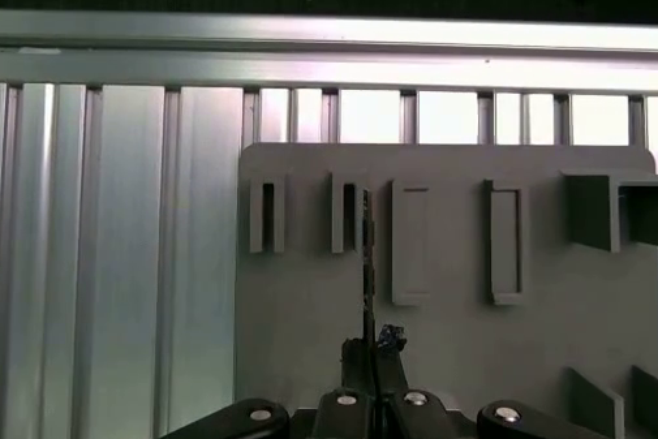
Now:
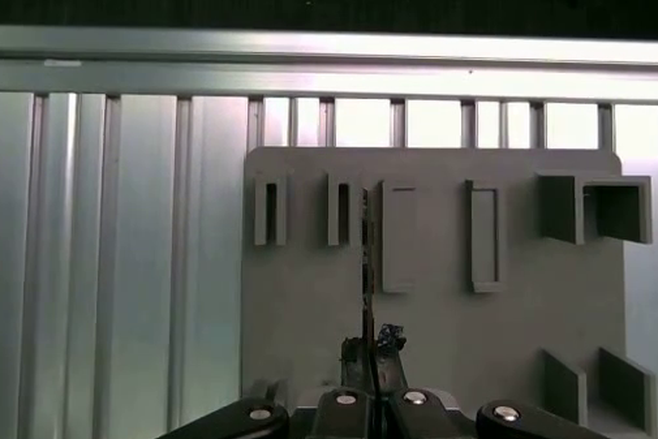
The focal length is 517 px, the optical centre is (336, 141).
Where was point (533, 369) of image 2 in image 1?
[560, 391]
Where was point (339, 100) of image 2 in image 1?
[343, 92]
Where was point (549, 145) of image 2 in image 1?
[575, 141]
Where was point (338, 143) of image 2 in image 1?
[342, 139]
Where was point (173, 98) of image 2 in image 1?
[161, 89]
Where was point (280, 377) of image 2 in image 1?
[278, 397]
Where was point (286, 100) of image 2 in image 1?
[285, 92]
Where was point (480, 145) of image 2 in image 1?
[499, 141]
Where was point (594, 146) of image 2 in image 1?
[625, 143]
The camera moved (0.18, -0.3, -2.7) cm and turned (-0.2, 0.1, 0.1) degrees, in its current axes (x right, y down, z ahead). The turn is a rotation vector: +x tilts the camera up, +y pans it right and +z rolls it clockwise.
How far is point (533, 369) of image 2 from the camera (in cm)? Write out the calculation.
In image 1: (560, 391)
Lens distortion: small
Without the rotation = (560, 391) rotated by (0.2, -0.1, -0.1) degrees = (559, 388)
Parallax in x = 559 - 533 = 26 px
Pixels from centre = 559 - 336 = 223 px
Depth = (focal length * move right - pixels from centre * move ahead) / parallax = (517 * 0.18 - 223 * (-2.7)) / 26 = (93.06 - (-602.1)) / 26 = 695.16 / 26 = 26.7 cm
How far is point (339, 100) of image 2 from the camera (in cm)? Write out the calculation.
In image 1: (343, 92)
Lens distortion: small
Without the rotation = (343, 92) rotated by (0.2, -0.1, -0.1) degrees = (342, 90)
Parallax in y = 90 - 100 = -10 px
Pixels from centre = 90 - 141 = -51 px
Depth = (focal length * move down - pixels from centre * move ahead) / parallax = (517 * (-0.3) - (-51) * (-2.7)) / (-10) = (-155.1 - 137.7) / (-10) = -292.8 / (-10) = 29.3 cm
